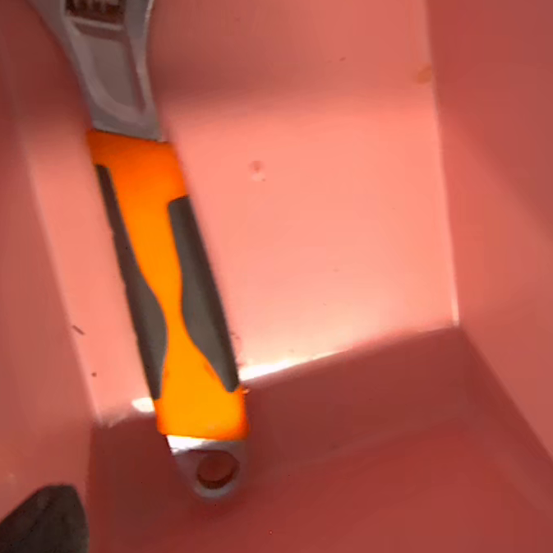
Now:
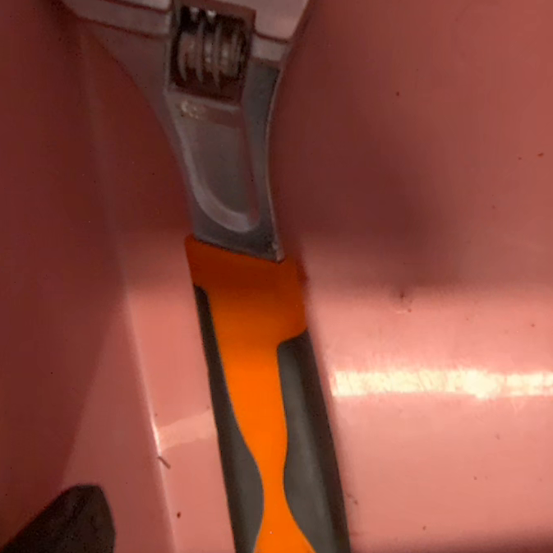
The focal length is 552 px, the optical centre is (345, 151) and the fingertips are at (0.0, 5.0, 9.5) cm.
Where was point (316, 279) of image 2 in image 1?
[189, 160]
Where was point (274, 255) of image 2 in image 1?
[158, 137]
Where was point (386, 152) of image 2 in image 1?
[232, 59]
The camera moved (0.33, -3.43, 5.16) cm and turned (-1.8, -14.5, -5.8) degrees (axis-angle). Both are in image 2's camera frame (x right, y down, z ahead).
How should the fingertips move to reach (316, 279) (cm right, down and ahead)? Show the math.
Same point in image 1: (189, 160)
Lens distortion: small
Corrected for the turn = (189, 160) rotated by (1.8, 14.5, 5.8) degrees = (333, 134)
Shift in y = 134 - 279 = -145 px
Pixels from centre = 134 - 151 = -17 px
Depth = (focal length · move down - pixels from centre · move ahead) / shift = (552 · (-3.43) - (-17) · 5.16) / (-145) = (-1893.36 - (-87.72)) / (-145) = -1805.64 / (-145) = 12.5 cm
Right of the camera ≈ -0.6 cm
Down from the camera ≈ 2.7 cm
Offset = (right, down, depth) - fingertips = (-0.6, 2.7, 12.5) - (0.0, 5.0, 9.5) = (-0.6, -2.3, 3.0) cm
Between the fingers? no
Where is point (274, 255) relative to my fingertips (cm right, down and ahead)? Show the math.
Same point in image 1: (158, 137)
Lens distortion: small
Corrected for the turn = (158, 137) rotated by (1.8, 14.5, 5.8) degrees = (307, 110)
Shift in y = 110 - 255 = -145 px
Pixels from centre = 110 - 151 = -41 px
Depth = (focal length · move down - pixels from centre · move ahead) / shift = (552 · (-3.43) - (-41) · 5.16) / (-145) = (-1893.36 - (-211.56)) / (-145) = -1681.8 / (-145) = 11.6 cm
Right of the camera ≈ -1.5 cm
Down from the camera ≈ 2.0 cm
Offset = (right, down, depth) - fingertips = (-1.5, 2.0, 11.6) - (0.0, 5.0, 9.5) = (-1.5, -3.0, 2.1) cm
Between the fingers? no
